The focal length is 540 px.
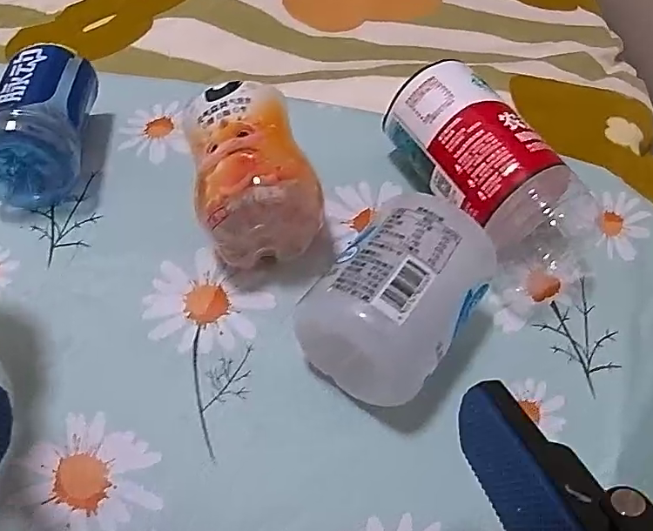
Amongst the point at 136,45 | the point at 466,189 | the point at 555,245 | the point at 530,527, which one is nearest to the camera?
the point at 530,527

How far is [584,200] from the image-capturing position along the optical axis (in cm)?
23.5

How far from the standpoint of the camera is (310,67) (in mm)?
628

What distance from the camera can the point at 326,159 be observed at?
313 millimetres

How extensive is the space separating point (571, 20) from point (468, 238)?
0.72 m

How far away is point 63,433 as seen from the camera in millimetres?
211

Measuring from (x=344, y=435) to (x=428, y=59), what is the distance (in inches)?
22.64

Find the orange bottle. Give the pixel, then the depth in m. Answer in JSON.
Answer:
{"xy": [250, 189], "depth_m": 0.223}

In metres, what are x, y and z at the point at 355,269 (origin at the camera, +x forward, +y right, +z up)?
(0.204, 0.011, -0.002)

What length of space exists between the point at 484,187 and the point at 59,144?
0.702 feet

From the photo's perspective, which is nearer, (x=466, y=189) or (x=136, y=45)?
(x=466, y=189)

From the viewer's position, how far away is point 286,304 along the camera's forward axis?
0.26 meters

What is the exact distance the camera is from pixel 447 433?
0.23 m

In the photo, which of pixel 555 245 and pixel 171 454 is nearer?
pixel 171 454

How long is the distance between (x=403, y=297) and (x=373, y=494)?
85mm

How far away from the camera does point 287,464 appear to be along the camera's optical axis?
21.5cm

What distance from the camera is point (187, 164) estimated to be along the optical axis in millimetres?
304

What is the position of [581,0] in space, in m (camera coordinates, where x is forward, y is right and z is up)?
(0.770, 0.462, 0.439)
